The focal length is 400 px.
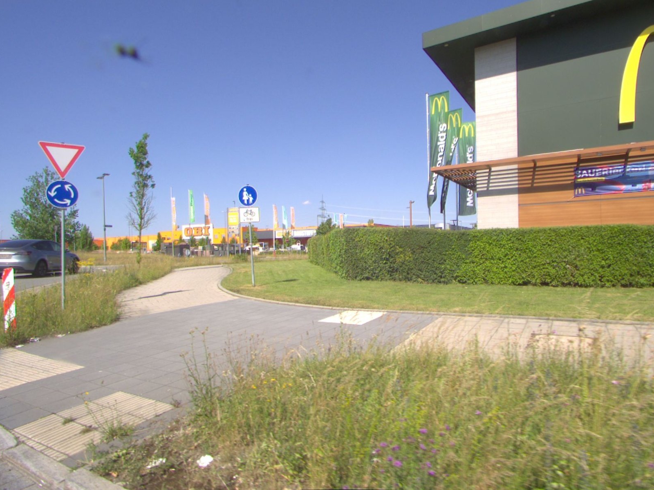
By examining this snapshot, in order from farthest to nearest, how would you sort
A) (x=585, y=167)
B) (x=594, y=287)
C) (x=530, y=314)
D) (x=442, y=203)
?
(x=442, y=203) > (x=585, y=167) > (x=594, y=287) > (x=530, y=314)

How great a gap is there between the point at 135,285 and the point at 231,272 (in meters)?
5.12

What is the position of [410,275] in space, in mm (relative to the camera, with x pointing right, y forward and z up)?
(2509, 11840, -871)

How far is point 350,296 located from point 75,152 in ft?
22.6

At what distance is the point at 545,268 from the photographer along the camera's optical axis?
9.63 m

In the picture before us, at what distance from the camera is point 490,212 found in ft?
52.3

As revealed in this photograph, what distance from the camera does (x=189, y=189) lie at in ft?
191

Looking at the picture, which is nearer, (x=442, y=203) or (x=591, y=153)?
(x=591, y=153)

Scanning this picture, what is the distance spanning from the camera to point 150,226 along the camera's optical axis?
65.5 ft

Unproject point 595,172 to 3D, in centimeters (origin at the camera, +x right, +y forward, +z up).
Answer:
(962, 1398, 248)

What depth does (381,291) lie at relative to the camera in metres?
10.4

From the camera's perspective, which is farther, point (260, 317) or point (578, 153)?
point (578, 153)

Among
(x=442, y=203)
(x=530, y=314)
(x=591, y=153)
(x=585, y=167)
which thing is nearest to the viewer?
(x=530, y=314)

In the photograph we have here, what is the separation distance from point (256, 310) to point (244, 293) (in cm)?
223

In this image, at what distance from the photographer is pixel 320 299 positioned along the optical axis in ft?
29.8

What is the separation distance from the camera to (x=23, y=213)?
163ft

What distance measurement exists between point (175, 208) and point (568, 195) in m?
50.1

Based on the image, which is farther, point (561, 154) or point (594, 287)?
point (561, 154)

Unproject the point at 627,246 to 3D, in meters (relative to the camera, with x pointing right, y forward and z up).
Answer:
(6.72, 8.68, -0.03)

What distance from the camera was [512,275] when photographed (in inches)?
396

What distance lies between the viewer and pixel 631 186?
13401 mm

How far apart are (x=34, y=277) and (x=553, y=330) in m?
19.6

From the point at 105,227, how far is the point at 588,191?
3351cm
